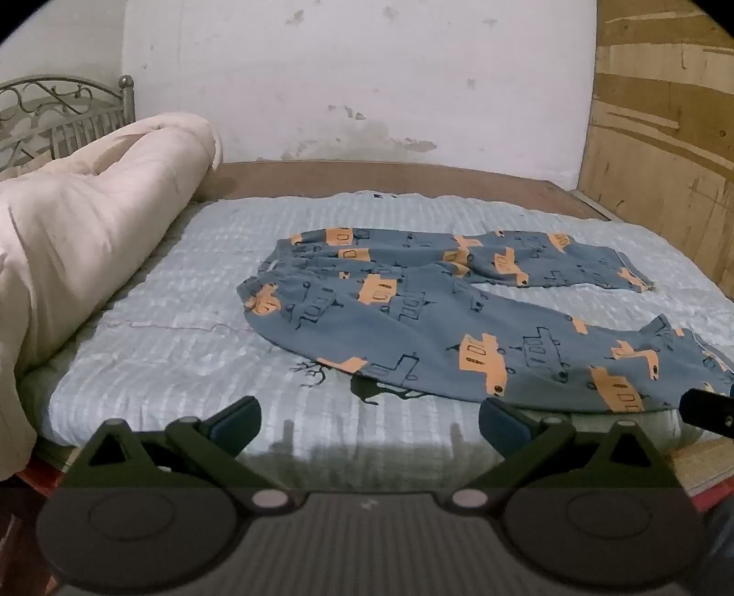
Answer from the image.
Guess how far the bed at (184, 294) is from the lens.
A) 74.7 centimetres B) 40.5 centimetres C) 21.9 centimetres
B) 40.5 centimetres
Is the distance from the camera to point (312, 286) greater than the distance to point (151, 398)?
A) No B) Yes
B) Yes
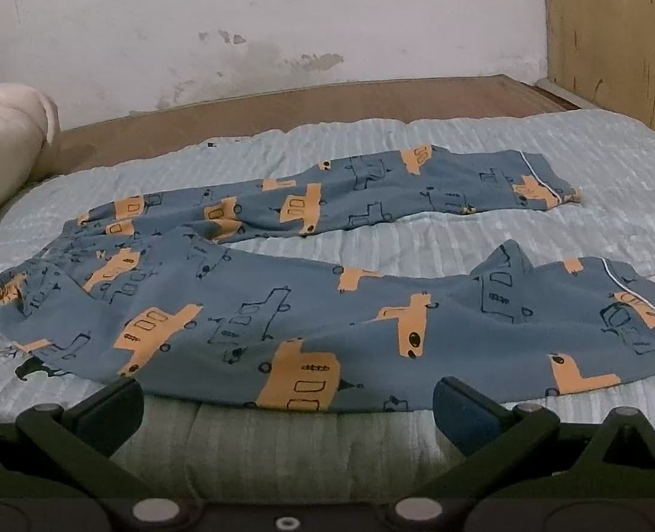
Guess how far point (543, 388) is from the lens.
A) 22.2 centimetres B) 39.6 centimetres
A) 22.2 centimetres
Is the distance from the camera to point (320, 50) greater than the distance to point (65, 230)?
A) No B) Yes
B) Yes
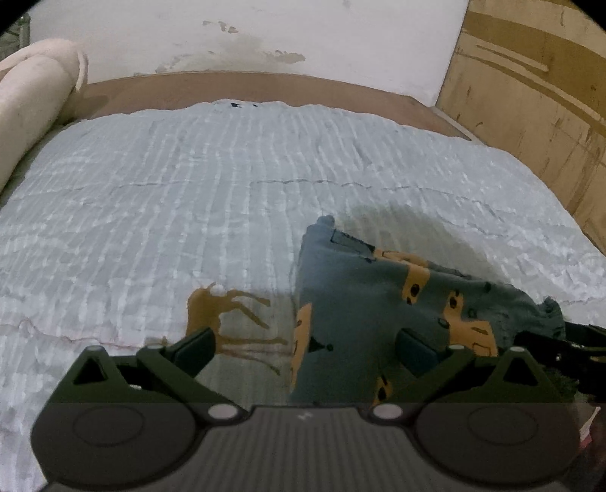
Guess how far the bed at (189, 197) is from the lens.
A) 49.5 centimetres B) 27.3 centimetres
B) 27.3 centimetres
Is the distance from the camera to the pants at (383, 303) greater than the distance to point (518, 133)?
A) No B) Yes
A) No
